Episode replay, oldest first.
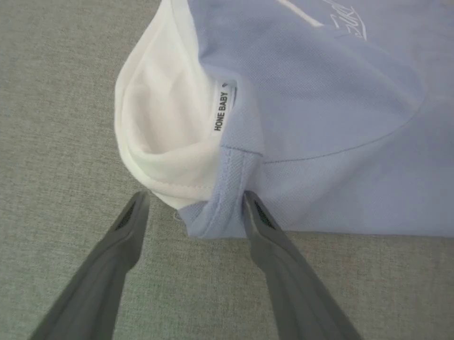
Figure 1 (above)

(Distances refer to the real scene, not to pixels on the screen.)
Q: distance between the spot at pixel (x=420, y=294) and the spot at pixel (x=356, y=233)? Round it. about 0.05 metres
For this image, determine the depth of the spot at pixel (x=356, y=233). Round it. about 0.15 metres
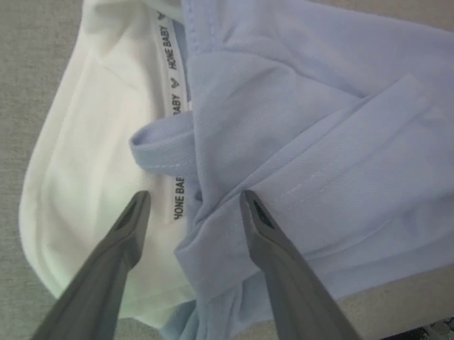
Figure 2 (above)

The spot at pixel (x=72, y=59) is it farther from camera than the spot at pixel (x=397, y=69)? nope
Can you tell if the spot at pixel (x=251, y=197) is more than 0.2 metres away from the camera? nope
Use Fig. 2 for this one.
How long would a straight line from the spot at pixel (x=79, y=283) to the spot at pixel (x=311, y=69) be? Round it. about 0.14 metres
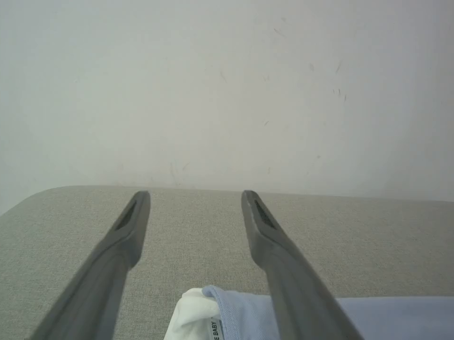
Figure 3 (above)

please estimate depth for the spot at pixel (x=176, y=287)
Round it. about 0.25 metres
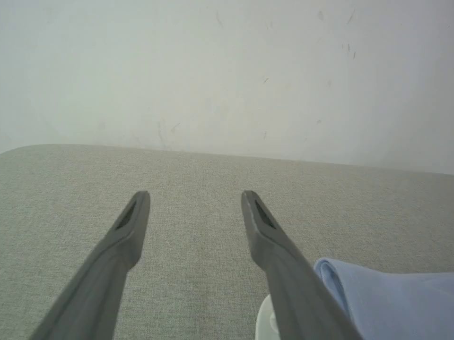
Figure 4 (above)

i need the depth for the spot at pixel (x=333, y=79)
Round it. about 0.54 metres
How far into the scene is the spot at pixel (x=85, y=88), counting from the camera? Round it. about 0.51 metres
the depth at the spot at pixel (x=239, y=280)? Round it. about 0.21 metres
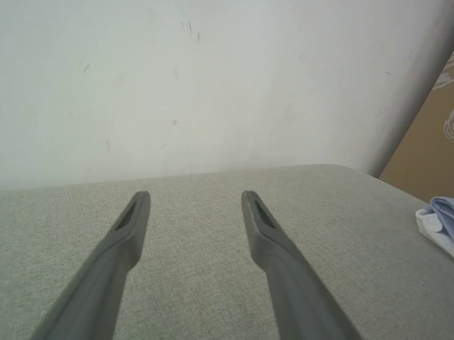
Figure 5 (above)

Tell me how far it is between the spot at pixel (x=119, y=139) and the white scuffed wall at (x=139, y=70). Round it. about 0.13 metres
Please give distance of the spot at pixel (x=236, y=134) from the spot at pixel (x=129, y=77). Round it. about 0.27 metres
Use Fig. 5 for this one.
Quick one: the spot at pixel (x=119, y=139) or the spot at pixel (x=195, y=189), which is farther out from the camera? the spot at pixel (x=119, y=139)
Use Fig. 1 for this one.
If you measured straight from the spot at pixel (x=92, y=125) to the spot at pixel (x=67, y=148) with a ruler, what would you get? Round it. about 0.02 metres
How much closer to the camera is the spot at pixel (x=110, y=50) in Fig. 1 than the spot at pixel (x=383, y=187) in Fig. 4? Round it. 0.23 metres
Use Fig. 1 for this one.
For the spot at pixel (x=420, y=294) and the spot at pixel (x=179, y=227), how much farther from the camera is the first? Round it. about 0.02 metres
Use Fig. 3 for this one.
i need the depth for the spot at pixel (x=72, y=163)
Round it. about 0.62 metres
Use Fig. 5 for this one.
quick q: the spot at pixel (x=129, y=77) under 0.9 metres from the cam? yep
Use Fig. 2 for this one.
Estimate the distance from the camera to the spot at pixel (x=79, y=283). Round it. about 0.06 metres
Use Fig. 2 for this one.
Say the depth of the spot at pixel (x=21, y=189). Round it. about 0.09 metres
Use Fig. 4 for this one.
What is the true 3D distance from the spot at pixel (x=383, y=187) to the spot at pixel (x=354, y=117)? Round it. about 0.29 metres
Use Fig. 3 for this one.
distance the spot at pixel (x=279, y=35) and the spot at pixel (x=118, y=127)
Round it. about 0.44 metres
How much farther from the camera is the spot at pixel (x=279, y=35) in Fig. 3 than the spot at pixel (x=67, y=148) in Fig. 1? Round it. 0.38 metres
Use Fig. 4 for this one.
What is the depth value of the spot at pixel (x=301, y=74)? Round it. about 0.53 metres
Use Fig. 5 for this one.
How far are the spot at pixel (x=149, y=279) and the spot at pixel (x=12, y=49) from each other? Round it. about 0.35 metres
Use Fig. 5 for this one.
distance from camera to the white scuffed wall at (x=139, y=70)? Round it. about 0.37 metres
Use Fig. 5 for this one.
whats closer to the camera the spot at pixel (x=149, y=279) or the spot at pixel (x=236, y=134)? the spot at pixel (x=149, y=279)
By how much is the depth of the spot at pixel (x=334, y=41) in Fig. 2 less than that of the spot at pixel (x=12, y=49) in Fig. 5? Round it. 0.12 metres
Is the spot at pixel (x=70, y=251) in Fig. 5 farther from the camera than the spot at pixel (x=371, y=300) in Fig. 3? nope
